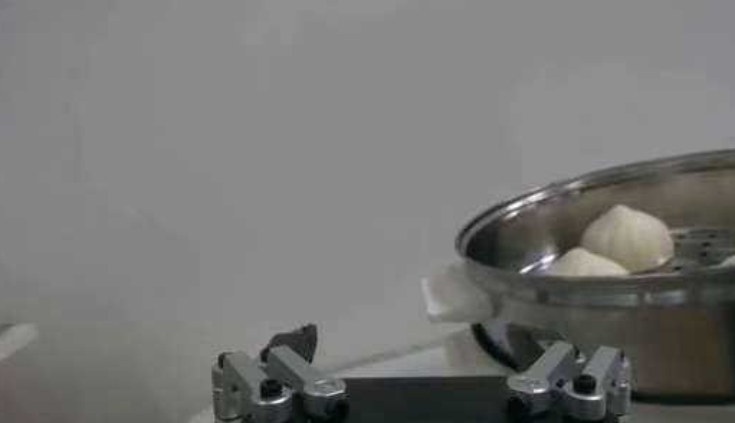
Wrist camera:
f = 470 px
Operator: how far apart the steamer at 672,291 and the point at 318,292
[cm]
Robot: 51.6 centimetres
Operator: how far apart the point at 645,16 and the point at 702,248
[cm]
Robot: 35.9 centimetres
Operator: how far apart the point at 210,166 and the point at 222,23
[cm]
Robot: 18.4 centimetres
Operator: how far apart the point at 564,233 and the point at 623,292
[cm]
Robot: 24.0 centimetres
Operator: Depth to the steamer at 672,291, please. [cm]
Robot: 22.2 centimetres
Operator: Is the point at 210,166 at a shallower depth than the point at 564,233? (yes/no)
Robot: no
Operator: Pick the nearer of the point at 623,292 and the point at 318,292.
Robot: the point at 623,292
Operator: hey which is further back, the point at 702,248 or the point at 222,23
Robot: the point at 222,23
